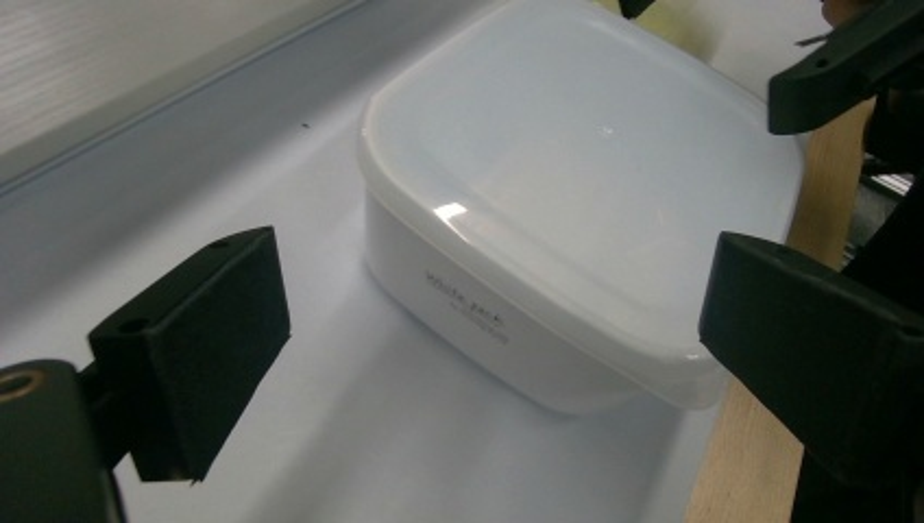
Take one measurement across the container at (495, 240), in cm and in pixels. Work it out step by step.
Physical size ≈ 13.0 cm
Edge pixels: (480, 363), (659, 41)
Size in pixels = sqrt((659 - 480)^2 + (363 - 41)^2) = 368 px
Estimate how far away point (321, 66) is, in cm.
22.1
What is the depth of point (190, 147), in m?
0.182
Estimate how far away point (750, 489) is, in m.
0.168
